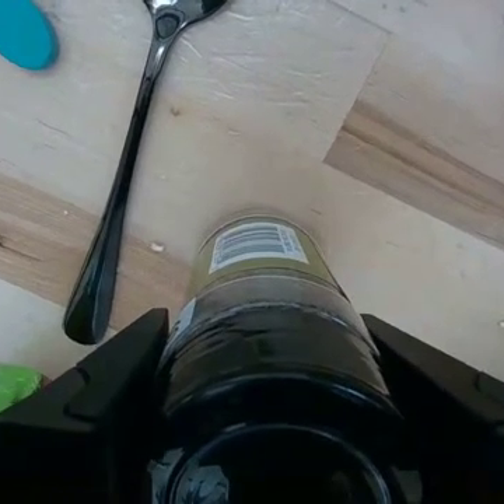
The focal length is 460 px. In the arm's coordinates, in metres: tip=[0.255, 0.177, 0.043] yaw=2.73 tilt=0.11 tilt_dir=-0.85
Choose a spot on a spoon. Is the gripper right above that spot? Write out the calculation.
Spoon: pixel (168, 23)
Where the gripper would land: (264, 332)
Error right in the image: about -0.032 m
Error up in the image: about 0.076 m
Image right, in the arm's axes = (cos(yaw), sin(yaw)) = (cos(2.73), sin(2.73)) = (-0.916, 0.400)
Image up, in the arm's axes = (-sin(yaw), cos(yaw)) = (-0.400, -0.916)
Move = error right * image right + error up * image up = -0.032 * (-0.916, 0.400) + 0.076 * (-0.400, -0.916) = (-0.001, -0.082) m
Goal = tip + move = (0.255, 0.177) + (-0.001, -0.082) = (0.254, 0.095) m
Length of the move = sqrt((-0.001)^2 + (-0.082)^2) = 0.082 m
Lined up (within 0.02 m)? 0.082 >= 0.02, so no
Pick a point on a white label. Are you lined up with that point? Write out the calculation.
White label: pixel (258, 240)
Where the gripper would land: (264, 332)
Error right in the image: about -0.002 m
Error up in the image: about 0.018 m
Image right, in the arm's axes = (cos(yaw), sin(yaw)) = (cos(2.73), sin(2.73)) = (-0.916, 0.400)
Image up, in the arm's axes = (-sin(yaw), cos(yaw)) = (-0.400, -0.916)
Move = error right * image right + error up * image up = -0.002 * (-0.916, 0.400) + 0.018 * (-0.400, -0.916) = (-0.005, -0.017) m
Goal = tip + move = (0.255, 0.177) + (-0.005, -0.017) = (0.250, 0.160) m
Length of the move = sqrt((-0.005)^2 + (-0.017)^2) = 0.018 m
Lined up (within 0.02 m)? 0.018 < 0.02, so yes
